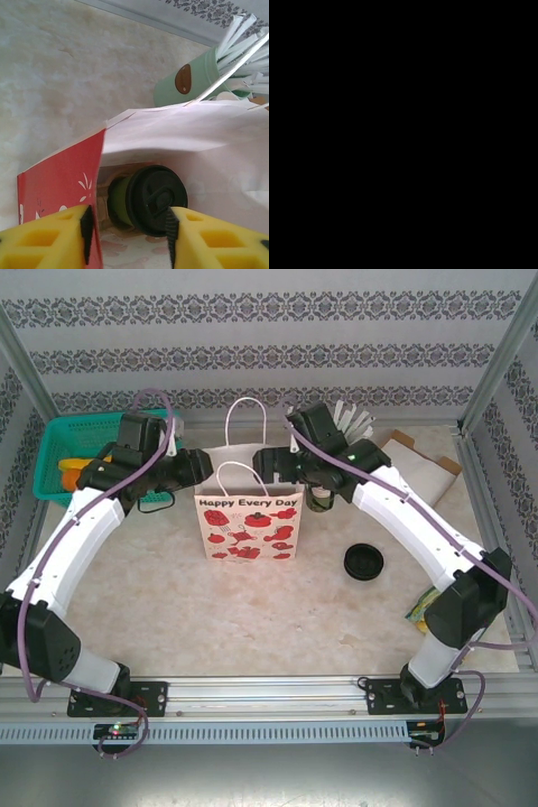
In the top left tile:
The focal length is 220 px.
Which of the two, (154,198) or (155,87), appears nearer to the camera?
(154,198)

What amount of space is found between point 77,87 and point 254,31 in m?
0.587

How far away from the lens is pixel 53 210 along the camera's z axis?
0.144 meters

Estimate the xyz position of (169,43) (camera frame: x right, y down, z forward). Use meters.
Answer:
(0.084, -0.221, 0.539)

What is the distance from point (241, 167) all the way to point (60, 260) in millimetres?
239

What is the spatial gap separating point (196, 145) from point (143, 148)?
0.063 meters

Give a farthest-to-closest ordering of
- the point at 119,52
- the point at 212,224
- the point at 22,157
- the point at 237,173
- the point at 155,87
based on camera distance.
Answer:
the point at 155,87, the point at 119,52, the point at 22,157, the point at 237,173, the point at 212,224

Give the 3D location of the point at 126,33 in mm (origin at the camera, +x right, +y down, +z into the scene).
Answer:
(-17, -214, 468)

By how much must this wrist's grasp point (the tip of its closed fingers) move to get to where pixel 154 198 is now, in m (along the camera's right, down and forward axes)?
(0.026, 0.041, 0.172)

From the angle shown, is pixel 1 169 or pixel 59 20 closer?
pixel 1 169

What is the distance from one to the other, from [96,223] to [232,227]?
5.2cm

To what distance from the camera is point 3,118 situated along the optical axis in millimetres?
305

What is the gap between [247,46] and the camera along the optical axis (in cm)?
38.4

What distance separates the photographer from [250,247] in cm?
6.1

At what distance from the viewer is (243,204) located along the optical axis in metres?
0.246

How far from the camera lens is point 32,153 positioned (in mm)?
316

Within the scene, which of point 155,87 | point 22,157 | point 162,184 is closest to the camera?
point 162,184

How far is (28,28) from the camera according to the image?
13.89 inches

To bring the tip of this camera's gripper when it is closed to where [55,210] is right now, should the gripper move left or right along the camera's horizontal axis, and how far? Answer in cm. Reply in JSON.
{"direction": "left", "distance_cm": 4.9}

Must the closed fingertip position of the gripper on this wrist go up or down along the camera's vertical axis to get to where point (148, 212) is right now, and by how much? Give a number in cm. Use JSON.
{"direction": "down", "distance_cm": 5.2}

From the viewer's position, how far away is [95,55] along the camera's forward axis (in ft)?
1.355

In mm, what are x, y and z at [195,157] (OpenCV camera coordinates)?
(82, 31, 301)

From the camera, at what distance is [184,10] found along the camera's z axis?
544 mm

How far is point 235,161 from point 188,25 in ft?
1.550

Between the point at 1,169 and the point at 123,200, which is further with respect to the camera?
the point at 1,169

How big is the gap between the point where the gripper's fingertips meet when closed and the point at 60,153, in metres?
0.065

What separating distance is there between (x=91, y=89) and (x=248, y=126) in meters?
0.272
